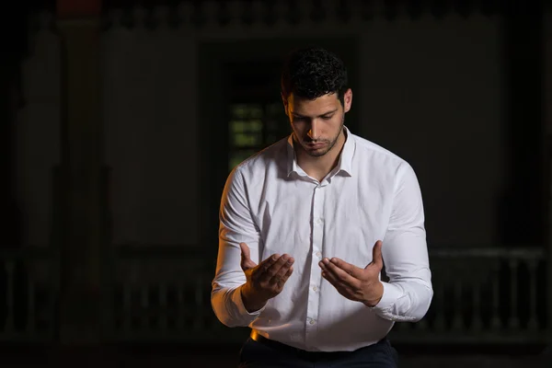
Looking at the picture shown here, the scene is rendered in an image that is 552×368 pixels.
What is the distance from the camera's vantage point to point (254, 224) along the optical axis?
299 cm

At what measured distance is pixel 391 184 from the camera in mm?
2912

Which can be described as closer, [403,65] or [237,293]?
[237,293]

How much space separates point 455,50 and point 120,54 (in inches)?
148

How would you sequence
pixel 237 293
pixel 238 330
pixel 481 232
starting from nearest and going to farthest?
pixel 237 293 → pixel 238 330 → pixel 481 232

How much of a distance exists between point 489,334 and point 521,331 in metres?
0.26

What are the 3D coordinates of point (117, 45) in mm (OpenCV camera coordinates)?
(-1807, -1577, 10062)

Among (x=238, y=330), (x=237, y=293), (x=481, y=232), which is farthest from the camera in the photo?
(x=481, y=232)

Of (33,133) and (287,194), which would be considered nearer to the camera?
(287,194)

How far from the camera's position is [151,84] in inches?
392

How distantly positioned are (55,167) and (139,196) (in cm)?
226

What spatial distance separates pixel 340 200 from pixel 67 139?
5.27m

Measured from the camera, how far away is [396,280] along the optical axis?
111 inches

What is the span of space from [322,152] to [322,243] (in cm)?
31

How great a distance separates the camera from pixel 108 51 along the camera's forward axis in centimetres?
1008

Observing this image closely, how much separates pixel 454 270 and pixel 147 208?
3.46 metres

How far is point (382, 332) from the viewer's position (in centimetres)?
296

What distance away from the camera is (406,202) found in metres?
2.89

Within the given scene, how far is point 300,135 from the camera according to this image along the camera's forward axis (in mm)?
2816

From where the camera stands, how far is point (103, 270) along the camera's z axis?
7.80 m

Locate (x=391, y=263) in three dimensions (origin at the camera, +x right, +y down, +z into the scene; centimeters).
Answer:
(37, 26, 284)

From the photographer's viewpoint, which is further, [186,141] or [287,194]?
[186,141]

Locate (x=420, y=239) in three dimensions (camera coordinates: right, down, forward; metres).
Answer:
(0.47, 0.18, 2.85)
